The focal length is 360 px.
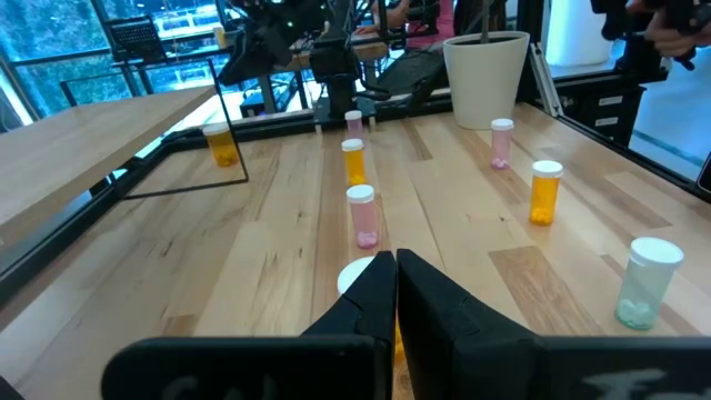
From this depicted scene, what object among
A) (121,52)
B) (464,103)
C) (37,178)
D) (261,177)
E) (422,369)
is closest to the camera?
(422,369)

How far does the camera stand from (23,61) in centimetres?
352.9

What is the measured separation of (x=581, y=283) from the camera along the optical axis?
290 millimetres

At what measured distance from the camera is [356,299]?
7.3 cm

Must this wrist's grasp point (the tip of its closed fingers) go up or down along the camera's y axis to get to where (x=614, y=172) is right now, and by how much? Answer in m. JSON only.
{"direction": "up", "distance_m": 0.056}

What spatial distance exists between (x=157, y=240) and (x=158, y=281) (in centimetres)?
9.0

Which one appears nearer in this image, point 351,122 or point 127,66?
point 351,122

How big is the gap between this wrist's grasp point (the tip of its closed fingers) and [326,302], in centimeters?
21.4

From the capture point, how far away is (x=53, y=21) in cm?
342.3

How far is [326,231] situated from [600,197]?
12.03 inches

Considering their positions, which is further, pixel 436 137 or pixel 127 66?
pixel 127 66

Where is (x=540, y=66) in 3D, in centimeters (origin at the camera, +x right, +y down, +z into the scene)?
(33.4, -25.2, 65.6)

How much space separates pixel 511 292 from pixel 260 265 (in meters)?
0.24

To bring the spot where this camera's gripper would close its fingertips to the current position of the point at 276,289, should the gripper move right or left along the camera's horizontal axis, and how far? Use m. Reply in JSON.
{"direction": "left", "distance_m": 0.087}

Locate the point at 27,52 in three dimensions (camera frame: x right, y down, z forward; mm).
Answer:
(-3261, -1479, 3502)

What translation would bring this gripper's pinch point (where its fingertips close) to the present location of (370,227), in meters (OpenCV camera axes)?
(0.001, 0.005, 0.249)

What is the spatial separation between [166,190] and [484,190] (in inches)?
18.74

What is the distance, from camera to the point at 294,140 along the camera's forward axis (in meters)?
0.70

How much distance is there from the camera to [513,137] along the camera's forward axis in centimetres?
57.1

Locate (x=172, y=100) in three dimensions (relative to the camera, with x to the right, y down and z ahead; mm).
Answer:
(-221, -122, 423)

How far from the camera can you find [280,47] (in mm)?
494

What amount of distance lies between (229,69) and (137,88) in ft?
12.80

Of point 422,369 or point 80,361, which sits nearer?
point 422,369

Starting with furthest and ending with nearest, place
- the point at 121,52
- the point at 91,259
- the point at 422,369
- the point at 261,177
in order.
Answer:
the point at 121,52 → the point at 261,177 → the point at 91,259 → the point at 422,369

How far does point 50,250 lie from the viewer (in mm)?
434

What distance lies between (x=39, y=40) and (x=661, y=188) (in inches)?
192.24

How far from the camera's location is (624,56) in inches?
29.27
